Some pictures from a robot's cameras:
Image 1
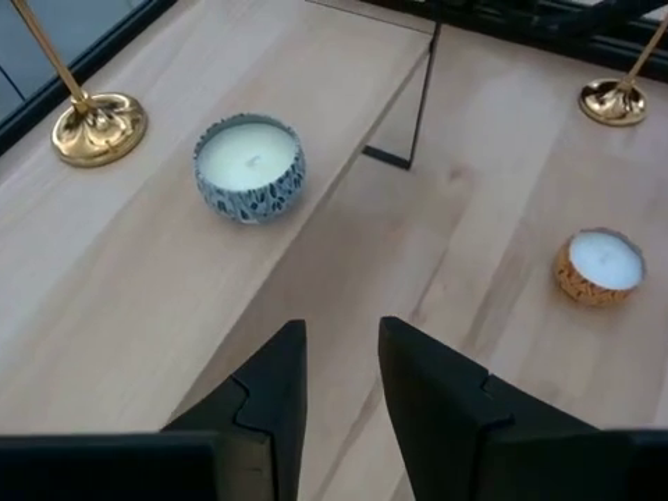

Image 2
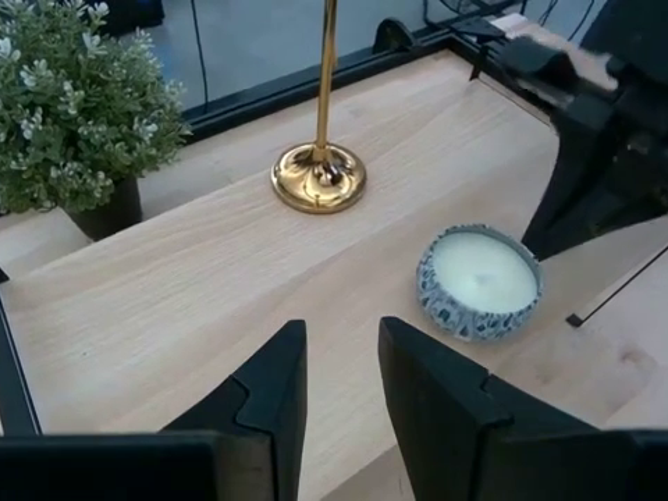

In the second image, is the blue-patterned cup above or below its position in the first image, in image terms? below
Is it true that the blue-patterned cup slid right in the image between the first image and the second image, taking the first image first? yes
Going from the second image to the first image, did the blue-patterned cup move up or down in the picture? up
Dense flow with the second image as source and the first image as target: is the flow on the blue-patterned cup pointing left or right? left
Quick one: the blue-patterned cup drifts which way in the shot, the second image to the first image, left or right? left
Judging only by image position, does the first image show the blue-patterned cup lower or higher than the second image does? higher
